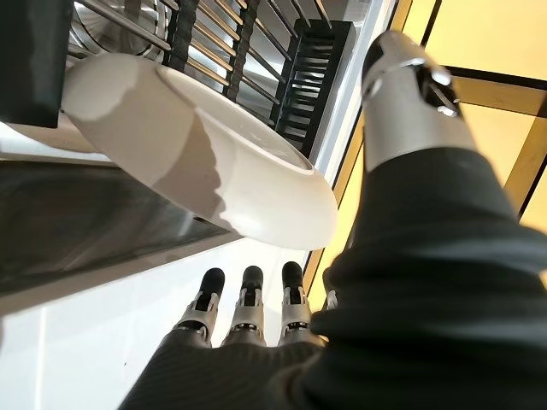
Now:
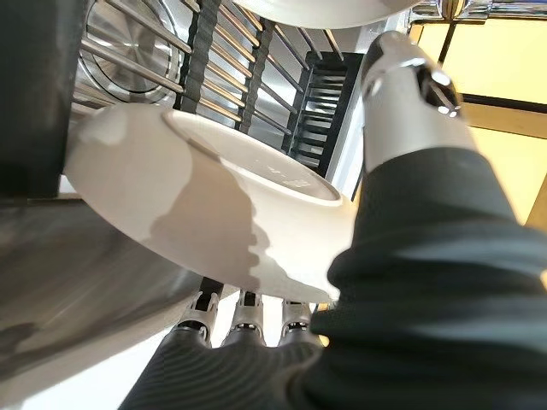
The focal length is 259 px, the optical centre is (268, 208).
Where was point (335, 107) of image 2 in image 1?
[322, 77]
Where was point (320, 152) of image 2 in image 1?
[307, 123]
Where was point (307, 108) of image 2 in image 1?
[295, 77]
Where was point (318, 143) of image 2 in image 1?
[305, 113]
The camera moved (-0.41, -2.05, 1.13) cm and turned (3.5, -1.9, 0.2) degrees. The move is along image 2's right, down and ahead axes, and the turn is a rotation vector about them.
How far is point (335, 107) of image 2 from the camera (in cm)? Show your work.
Match in image 1: (322, 77)
Lens distortion: small
Without the rotation = (322, 77) rotated by (-3.5, 1.9, -0.2) degrees = (329, 95)
Shift in y = 95 - 107 = -12 px
Pixels from centre = 95 - 208 = -113 px
Depth = (focal length × move down - pixels from centre × move ahead) / shift = (259 × (-2.05) - (-113) × 1.13) / (-12) = (-530.95 - (-127.69)) / (-12) = -403.26 / (-12) = 33.6 cm
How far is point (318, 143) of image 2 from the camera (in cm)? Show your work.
Match in image 1: (305, 113)
Lens distortion: small
Without the rotation = (305, 113) rotated by (-3.5, 1.9, -0.2) degrees = (313, 130)
Shift in y = 130 - 143 = -13 px
Pixels from centre = 130 - 208 = -78 px
Depth = (focal length × move down - pixels from centre × move ahead) / shift = (259 × (-2.05) - (-78) × 1.13) / (-13) = (-530.95 - (-88.14)) / (-13) = -442.81 / (-13) = 34.1 cm
